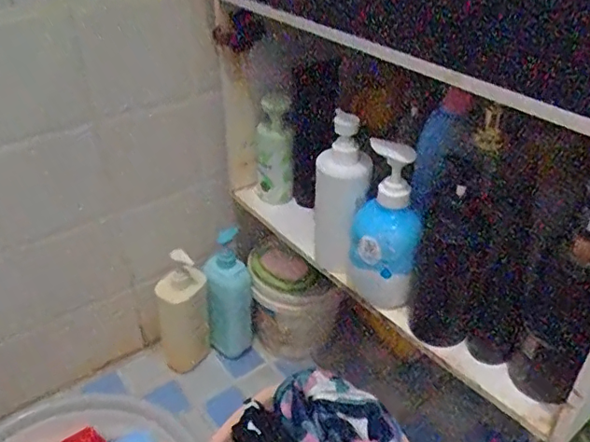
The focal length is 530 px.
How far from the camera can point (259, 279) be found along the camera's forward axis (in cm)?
94.6

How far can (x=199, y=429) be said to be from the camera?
1.05m

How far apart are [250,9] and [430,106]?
0.31 meters

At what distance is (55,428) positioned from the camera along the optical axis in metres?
0.79

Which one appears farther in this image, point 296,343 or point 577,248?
point 296,343

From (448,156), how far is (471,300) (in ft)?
0.55

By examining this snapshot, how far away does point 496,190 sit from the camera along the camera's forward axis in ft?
1.91

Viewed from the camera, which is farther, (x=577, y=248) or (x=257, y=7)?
(x=257, y=7)

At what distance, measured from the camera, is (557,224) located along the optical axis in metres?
0.56

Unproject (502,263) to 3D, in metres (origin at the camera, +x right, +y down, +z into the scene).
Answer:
(0.232, 0.047, 0.590)

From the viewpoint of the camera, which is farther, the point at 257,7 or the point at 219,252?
the point at 219,252

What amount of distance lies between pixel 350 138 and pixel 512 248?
0.724 ft

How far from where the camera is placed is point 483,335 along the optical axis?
1.940 ft

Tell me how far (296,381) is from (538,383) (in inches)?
13.46

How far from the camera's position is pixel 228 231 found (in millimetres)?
891

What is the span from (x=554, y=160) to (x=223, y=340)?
2.237ft

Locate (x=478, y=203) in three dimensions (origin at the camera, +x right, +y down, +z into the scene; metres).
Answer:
(0.205, -0.019, 0.589)

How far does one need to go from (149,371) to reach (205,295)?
211mm

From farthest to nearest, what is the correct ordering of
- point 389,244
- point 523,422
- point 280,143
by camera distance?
1. point 280,143
2. point 389,244
3. point 523,422

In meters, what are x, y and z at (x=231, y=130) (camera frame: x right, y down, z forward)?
(-0.103, -0.149, 0.863)

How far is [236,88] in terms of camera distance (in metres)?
0.80

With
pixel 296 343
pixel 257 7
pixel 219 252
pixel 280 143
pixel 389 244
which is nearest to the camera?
pixel 389 244

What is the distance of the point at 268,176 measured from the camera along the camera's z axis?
0.84m
